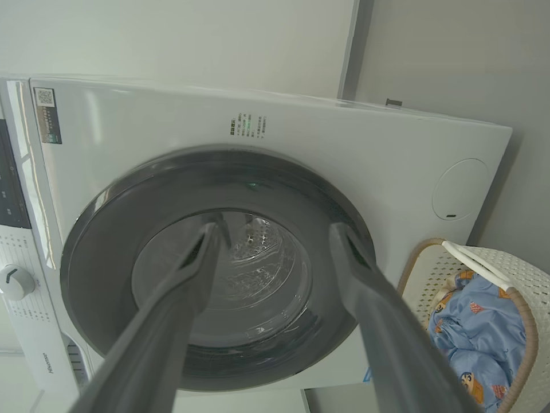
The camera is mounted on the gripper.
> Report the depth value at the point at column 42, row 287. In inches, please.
17.0 in
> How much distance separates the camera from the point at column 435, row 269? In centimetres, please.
51.4 cm
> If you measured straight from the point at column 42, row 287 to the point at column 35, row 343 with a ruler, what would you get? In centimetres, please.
14.9 cm
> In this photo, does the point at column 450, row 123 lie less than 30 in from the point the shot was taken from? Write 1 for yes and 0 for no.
1
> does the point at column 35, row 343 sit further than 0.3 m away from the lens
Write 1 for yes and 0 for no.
1
